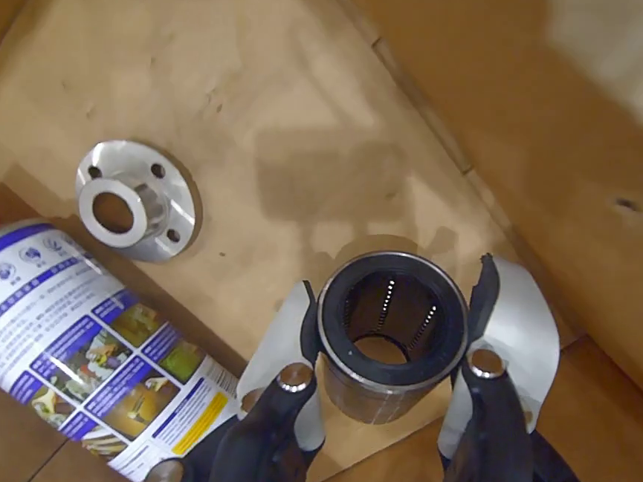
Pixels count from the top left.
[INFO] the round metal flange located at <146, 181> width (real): 58 mm
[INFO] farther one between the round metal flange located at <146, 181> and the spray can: the round metal flange
